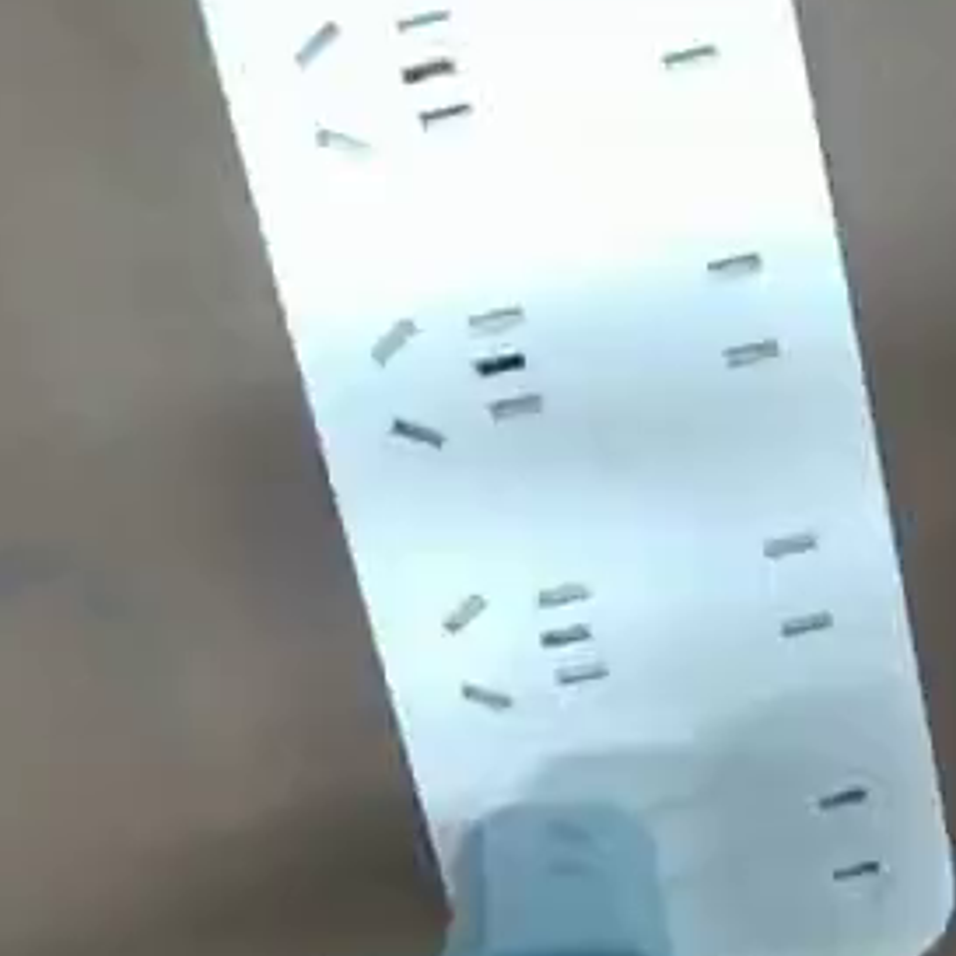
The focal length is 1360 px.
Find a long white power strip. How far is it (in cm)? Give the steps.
Position in the image: (572, 316)
Opposite edges: (309, 403), (849, 300)
Size in pixels = √((849 - 309)² + (403 - 300)²) = 550 px
Physical size ≈ 8.1 cm
Distance = focal length × physical size / size in pixels = 1360 × 8.1 / 550 = 20.0 cm
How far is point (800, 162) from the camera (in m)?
0.193
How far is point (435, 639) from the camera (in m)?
0.207
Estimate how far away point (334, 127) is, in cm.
19.1
